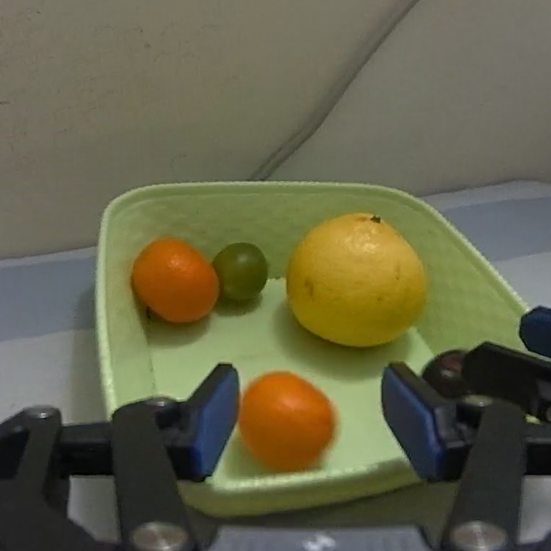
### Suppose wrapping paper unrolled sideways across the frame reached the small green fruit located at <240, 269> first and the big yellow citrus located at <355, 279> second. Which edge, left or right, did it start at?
Left.

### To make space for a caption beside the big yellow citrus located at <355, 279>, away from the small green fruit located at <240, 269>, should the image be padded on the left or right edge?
Right.

